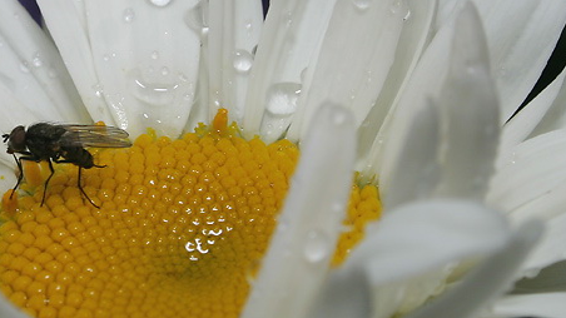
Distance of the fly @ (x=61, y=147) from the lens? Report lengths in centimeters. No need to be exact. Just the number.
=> 10
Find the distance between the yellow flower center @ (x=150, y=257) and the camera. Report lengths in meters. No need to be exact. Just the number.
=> 0.10
